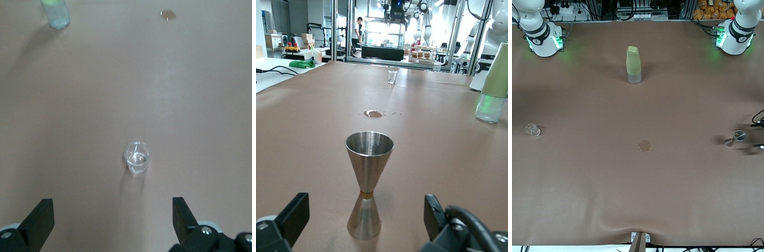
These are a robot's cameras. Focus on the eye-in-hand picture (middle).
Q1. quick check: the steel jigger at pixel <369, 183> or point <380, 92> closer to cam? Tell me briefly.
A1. The steel jigger at pixel <369, 183>.

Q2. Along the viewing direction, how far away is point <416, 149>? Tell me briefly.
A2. Roughly 43.9 centimetres from the viewpoint.

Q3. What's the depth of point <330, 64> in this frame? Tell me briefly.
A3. It's 154.2 centimetres away.

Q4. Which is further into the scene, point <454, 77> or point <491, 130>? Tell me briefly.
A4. Point <454, 77> lies farther out.

